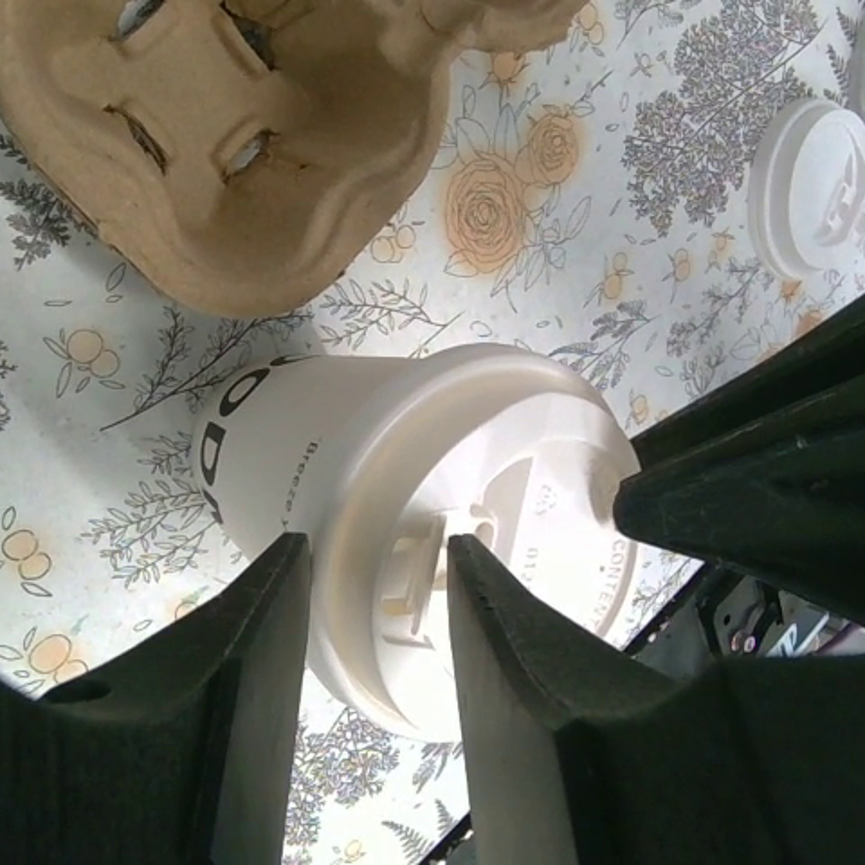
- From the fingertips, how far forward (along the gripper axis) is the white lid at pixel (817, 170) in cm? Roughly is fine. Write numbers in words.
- twenty-six centimetres
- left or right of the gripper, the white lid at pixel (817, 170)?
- right
